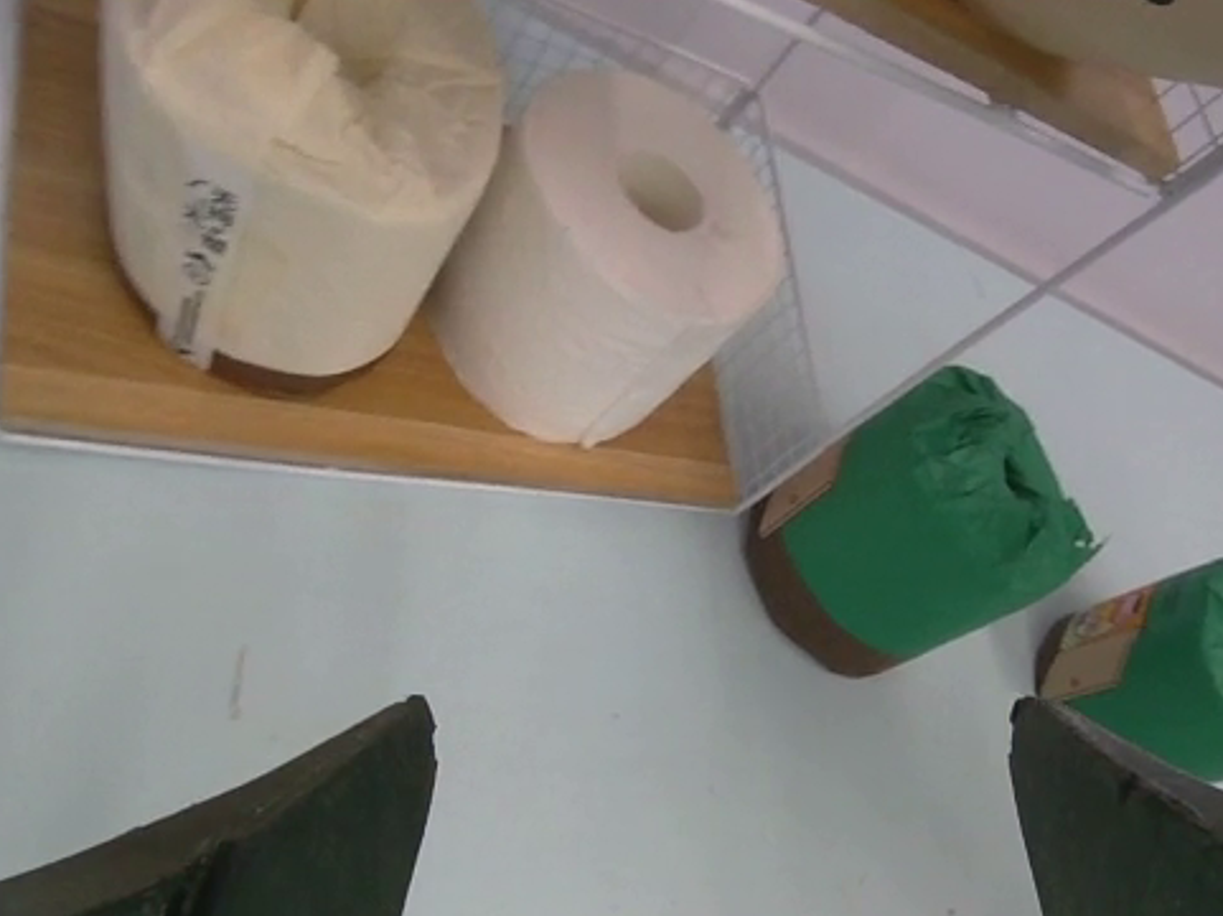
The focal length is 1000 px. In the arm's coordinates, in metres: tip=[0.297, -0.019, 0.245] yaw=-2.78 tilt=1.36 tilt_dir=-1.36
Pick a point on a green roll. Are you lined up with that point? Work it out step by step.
Green roll: pixel (949, 527)
Spot straight below the gripper: (332, 907)
Error right in the image ~ 0.193 m
Error up in the image ~ 0.149 m
Image right, in the arm's axes = (cos(yaw), sin(yaw)) = (cos(-2.78), sin(-2.78)) = (-0.935, -0.354)
Image up, in the arm's axes = (-sin(yaw), cos(yaw)) = (0.354, -0.935)
Move = error right * image right + error up * image up = 0.193 * (-0.935, -0.354) + 0.149 * (0.354, -0.935) = (-0.128, -0.208) m
Goal = tip + move = (0.297, -0.019) + (-0.128, -0.208) = (0.169, -0.227) m
Length of the move = sqrt((-0.128)**2 + (-0.208)**2) = 0.244 m
Lined up (within 0.02 m)? 0.244 >= 0.02, so no
